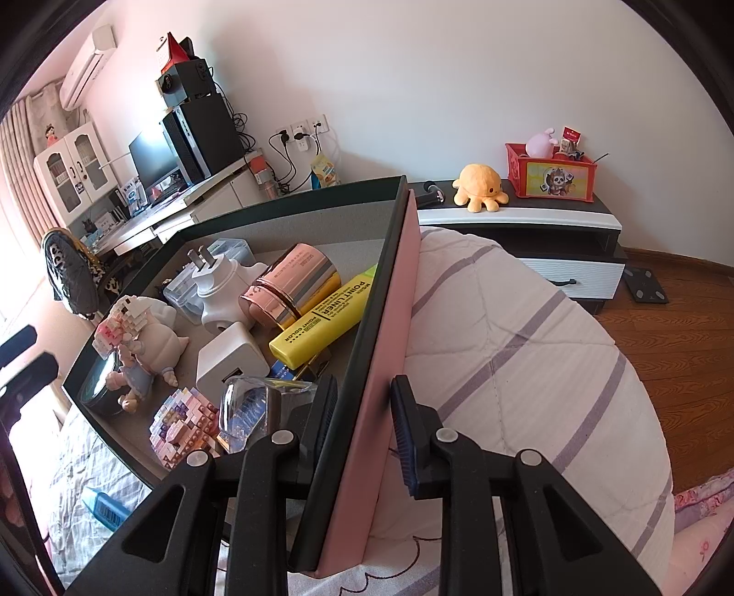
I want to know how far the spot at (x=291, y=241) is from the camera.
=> Approximately 261 millimeters
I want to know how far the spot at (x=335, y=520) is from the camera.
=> Approximately 61 millimeters
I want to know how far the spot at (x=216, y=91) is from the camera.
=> Approximately 854 millimeters
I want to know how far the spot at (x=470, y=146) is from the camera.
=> Approximately 935 millimeters
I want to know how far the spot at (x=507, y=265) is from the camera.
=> Approximately 178 millimeters
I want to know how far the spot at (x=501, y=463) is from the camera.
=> Approximately 66 millimeters
